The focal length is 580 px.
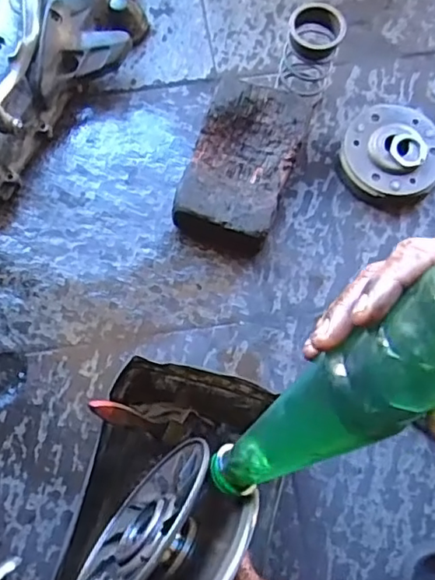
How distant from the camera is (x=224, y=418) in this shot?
0.576m

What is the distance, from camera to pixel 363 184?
0.633 m

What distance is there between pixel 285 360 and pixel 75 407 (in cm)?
22.0

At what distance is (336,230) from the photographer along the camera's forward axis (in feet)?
2.104

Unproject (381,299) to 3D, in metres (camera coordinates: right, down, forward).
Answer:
(0.078, 0.004, 0.277)

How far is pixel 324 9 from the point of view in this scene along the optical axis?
1.943 feet

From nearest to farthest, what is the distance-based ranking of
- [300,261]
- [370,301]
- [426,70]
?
[370,301]
[300,261]
[426,70]

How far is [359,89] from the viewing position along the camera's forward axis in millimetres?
690

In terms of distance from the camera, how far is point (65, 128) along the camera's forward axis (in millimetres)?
657

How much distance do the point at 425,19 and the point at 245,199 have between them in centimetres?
35.3

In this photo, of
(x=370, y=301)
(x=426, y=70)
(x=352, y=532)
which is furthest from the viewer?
(x=426, y=70)

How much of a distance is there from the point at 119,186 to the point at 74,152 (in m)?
0.067

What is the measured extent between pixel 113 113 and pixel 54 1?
0.432 feet

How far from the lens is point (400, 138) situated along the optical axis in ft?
2.066

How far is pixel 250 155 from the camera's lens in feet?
2.059

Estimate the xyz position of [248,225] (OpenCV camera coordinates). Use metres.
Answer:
(0.031, -0.066, 0.584)

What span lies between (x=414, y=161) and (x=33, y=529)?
0.540 m

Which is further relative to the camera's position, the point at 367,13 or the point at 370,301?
the point at 367,13

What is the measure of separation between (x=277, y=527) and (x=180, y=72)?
0.517 metres

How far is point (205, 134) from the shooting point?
0.619 meters

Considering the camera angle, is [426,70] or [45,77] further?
[426,70]

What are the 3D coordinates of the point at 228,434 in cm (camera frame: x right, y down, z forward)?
(1.0, 14.1, 56.6)

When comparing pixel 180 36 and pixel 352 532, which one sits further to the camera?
pixel 180 36
